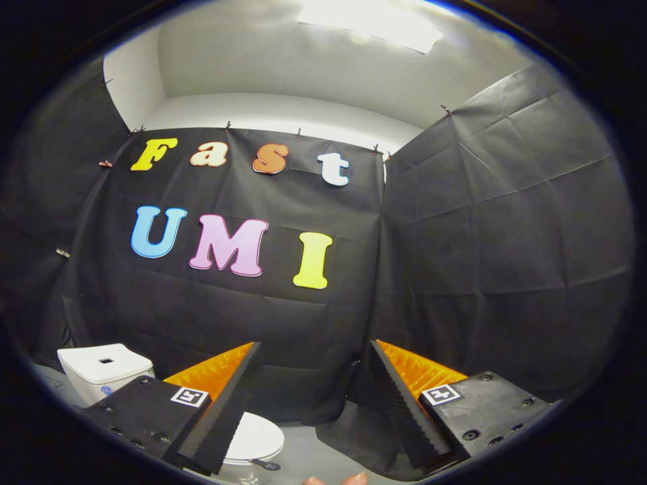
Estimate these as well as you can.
I'm wondering how far the spot at pixel <199, 321> is from the spot at pixel <284, 193>.
[A] 50.7 cm
[B] 86.0 cm
[B]

Find the difference in distance from the camera, the spot at pixel <404, 188> versus the spot at pixel <168, 232>.
[A] 13.1 cm
[B] 20.2 cm
[B]

Give me the range from the camera to the spot at pixel <199, 321>.
[A] 81.5 cm
[B] 39.3 cm
[A]

What's the camera depth reading for the spot at pixel <284, 193>?
[A] 116.5 cm
[B] 182.2 cm
[A]

Which is nearer in depth, the spot at pixel <499, 223> or the spot at pixel <236, 106>?
[A] the spot at pixel <499, 223>
[B] the spot at pixel <236, 106>
[A]

camera to the spot at pixel <271, 234> distance pls
[A] 105.3 cm
[B] 220.6 cm
[C] 50.2 cm
[A]

